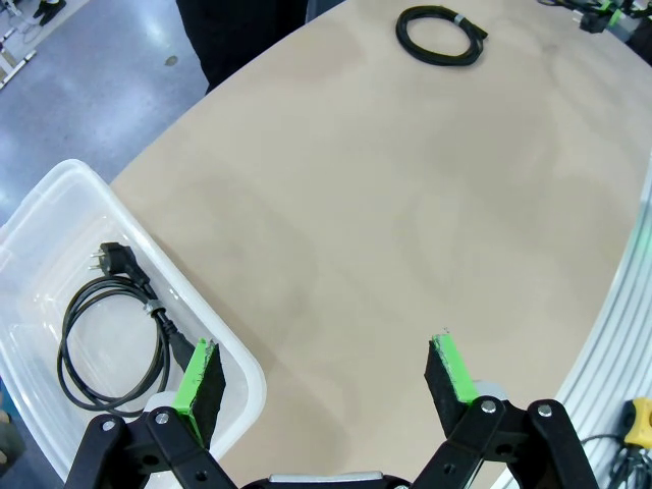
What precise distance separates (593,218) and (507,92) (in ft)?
0.74

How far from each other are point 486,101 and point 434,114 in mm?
93

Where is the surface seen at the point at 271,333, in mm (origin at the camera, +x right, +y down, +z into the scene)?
(-56, 87, 376)

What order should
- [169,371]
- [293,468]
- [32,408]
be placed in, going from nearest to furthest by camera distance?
[32,408], [293,468], [169,371]

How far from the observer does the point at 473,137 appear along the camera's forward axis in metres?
0.45

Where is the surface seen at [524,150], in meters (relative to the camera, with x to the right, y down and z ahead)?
(0.274, -0.138, 0.446)

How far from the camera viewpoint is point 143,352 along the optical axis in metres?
0.36

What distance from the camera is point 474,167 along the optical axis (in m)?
0.44

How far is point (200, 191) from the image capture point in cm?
43.2

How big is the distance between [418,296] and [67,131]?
2.04 metres

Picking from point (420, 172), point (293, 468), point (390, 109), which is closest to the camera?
point (293, 468)

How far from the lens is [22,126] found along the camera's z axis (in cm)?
161.5

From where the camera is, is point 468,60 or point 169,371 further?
point 468,60

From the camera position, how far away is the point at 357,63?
497 millimetres

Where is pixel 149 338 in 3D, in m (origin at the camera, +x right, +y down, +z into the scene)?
(-0.193, 0.097, 0.366)

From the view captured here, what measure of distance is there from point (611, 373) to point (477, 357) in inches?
7.97

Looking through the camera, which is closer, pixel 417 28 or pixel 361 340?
pixel 361 340

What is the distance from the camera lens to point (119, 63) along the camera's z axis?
1730 mm

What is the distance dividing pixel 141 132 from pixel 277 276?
155.7 cm

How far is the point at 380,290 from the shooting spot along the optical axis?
1.275 ft

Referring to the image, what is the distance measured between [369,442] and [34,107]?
2.53 meters

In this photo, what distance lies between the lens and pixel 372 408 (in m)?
0.35
